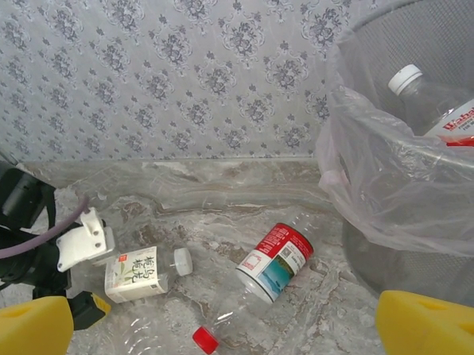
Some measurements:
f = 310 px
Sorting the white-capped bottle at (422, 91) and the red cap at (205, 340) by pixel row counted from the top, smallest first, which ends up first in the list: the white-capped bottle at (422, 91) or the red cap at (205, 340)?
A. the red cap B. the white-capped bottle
B
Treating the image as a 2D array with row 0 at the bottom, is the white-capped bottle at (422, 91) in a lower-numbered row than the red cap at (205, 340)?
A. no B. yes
A
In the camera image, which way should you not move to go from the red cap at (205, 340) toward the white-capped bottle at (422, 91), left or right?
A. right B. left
B
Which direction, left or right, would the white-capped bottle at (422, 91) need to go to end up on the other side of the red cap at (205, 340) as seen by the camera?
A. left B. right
A
